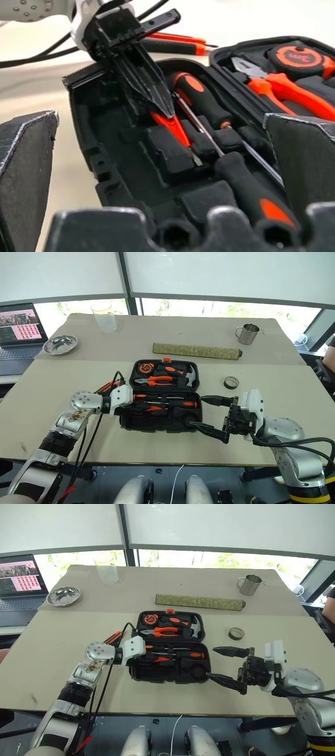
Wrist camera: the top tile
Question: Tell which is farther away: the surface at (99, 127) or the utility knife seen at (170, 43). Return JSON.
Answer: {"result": "utility knife seen at (170, 43)"}

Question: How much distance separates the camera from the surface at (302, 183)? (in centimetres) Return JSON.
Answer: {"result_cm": 8.8}

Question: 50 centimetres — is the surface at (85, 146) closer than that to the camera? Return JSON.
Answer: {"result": true}

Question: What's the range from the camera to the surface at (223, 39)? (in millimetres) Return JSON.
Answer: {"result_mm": 456}

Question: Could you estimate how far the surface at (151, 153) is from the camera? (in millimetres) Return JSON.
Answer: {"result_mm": 260}

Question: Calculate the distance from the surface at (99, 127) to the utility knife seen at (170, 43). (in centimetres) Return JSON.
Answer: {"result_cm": 18.1}

